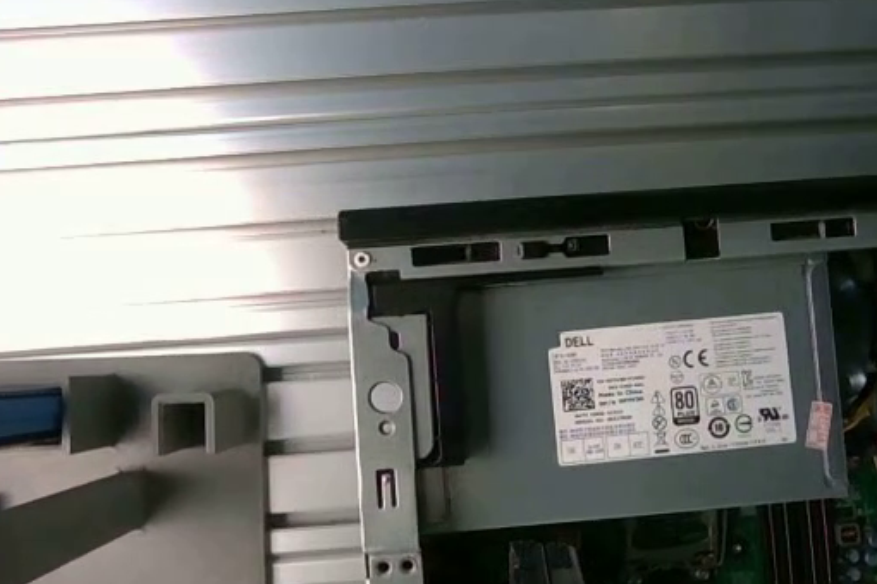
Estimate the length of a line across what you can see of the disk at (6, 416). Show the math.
Physical size ≈ 2.3 cm
Endpoints: (6, 392), (8, 445)
Apparent size = √((8 - 6)² + (445 - 392)²) = 53 px
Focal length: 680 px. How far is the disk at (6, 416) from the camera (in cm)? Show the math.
Distance from the camera = focal length · physical size / apparent size = 680 · 2.3 / 53 = 29.5 cm
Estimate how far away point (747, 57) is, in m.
0.388
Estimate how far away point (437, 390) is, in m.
0.204
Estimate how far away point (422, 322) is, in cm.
20.3
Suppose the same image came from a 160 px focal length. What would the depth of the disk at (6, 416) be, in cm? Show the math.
Distance from the camera = focal length · physical size / apparent size = 160 · 2.3 / 53 = 6.9 cm
